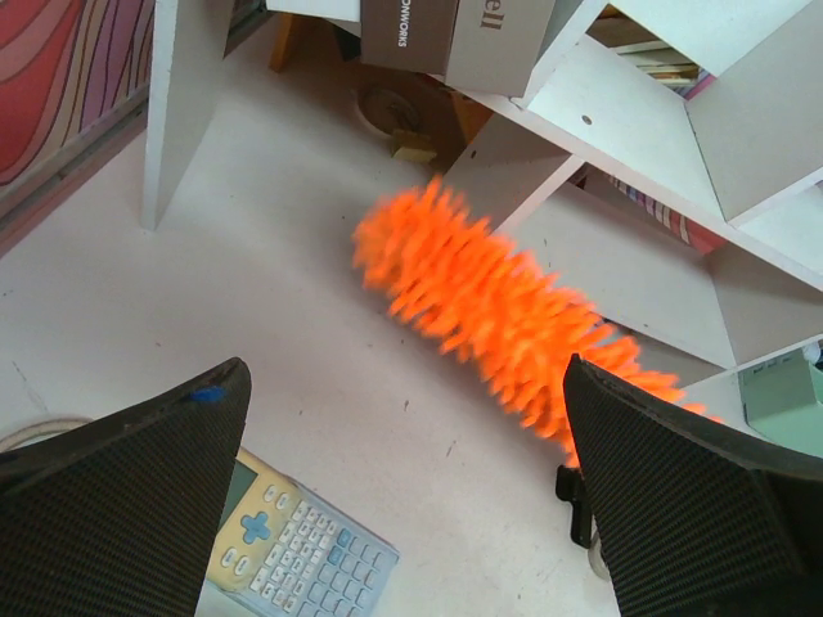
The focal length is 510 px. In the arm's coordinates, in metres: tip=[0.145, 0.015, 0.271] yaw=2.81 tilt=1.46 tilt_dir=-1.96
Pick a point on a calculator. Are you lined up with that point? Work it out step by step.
Calculator: at (289, 555)
Spot straight below the gripper: (239, 513)
Error right in the picture: about 0.038 m
Error up in the picture: about -0.024 m
Picture right, in the arm's axes = (cos(yaw), sin(yaw)) = (cos(2.81), sin(2.81)) = (-0.946, 0.326)
Picture up, in the arm's axes = (-sin(yaw), cos(yaw)) = (-0.326, -0.946)
Move = error right * picture right + error up * picture up = 0.038 * (-0.946, 0.326) + (-0.024) * (-0.326, -0.946) = (-0.028, 0.035) m
Goal = tip + move = (0.145, 0.015) + (-0.028, 0.035) = (0.117, 0.050) m
Length of the move = sqrt((-0.028)^2 + 0.035^2) = 0.045 m
Lined up (within 0.02 m)? 0.045 >= 0.02, so no
